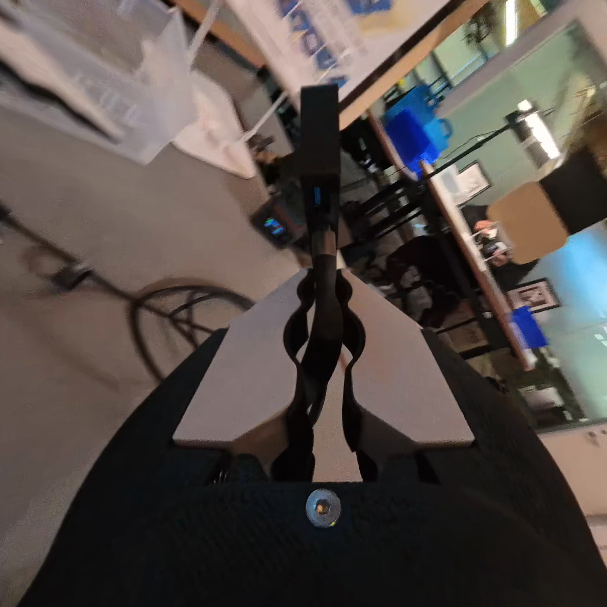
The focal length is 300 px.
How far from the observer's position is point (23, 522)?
0.701ft

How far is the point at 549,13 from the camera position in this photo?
8.926ft

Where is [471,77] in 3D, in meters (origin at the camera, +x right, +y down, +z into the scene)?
(1.887, -2.508, 3.168)

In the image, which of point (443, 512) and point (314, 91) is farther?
point (314, 91)

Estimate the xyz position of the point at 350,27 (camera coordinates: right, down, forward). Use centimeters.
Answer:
(7.0, -39.1, 41.6)

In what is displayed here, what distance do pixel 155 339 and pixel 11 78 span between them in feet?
0.707

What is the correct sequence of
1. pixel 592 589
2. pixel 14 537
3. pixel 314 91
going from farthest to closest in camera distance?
pixel 14 537, pixel 314 91, pixel 592 589

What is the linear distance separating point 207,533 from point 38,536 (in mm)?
256

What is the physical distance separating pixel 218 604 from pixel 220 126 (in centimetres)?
63.9

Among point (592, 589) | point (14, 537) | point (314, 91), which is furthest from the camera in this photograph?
point (14, 537)

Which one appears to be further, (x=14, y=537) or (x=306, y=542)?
(x=14, y=537)

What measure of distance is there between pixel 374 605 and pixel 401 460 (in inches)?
0.91

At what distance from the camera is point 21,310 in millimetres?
257

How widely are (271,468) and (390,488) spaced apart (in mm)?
264

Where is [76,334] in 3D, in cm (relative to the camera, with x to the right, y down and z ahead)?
(-19.1, 2.6, 27.6)

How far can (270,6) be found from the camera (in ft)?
1.354

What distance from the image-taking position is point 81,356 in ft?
0.894

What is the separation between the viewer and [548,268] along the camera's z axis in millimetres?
3013

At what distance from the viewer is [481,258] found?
5.412 feet

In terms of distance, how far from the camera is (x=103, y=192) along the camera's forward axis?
34.7cm

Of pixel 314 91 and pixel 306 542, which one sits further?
pixel 314 91

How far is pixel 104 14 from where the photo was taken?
40.6 centimetres
